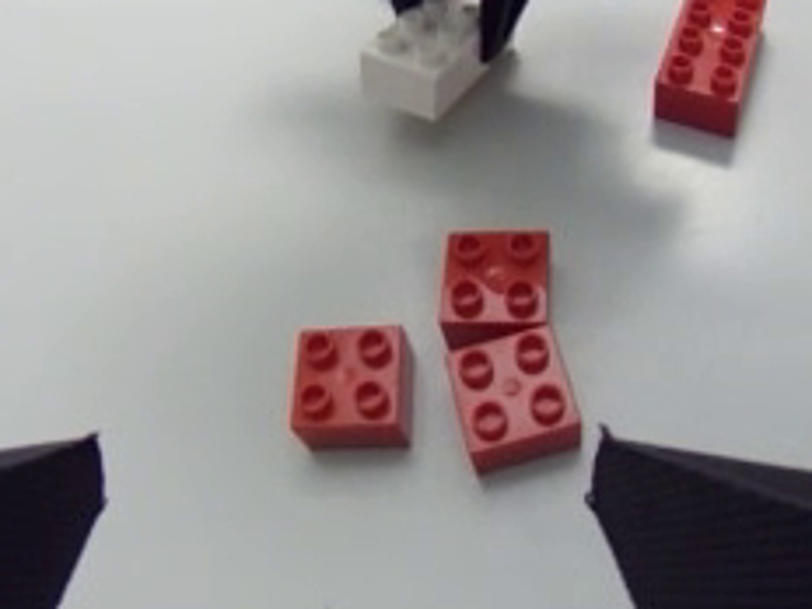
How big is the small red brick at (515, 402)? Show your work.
True span ≈ 3.4 cm
Edges: (500, 340), (530, 459)
Span in the image = sqrt((530 - 500)^2 + (459 - 340)^2) = 123 px
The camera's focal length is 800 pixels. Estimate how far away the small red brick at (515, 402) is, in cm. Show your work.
Distance = focal length * true span / span in the image = 800 * 3.4 / 123 = 22.1 cm
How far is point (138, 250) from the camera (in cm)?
30.0
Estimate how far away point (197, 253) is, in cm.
29.1
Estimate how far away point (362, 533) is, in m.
0.217
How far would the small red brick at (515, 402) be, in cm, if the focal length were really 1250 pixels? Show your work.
Distance = focal length * true span / span in the image = 1250 * 3.4 / 123 = 34.6 cm
